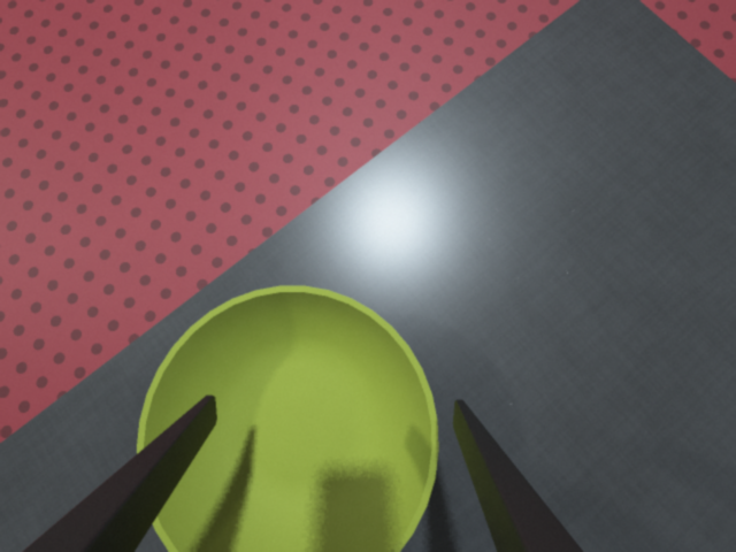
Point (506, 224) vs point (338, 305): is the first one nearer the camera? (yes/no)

No.

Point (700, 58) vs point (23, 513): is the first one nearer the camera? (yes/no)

No.

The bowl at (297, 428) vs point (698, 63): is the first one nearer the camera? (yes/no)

Yes.

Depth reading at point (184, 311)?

19.3 cm.

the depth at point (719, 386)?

17.9 cm.

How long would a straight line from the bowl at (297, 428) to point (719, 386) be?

22.1 cm.

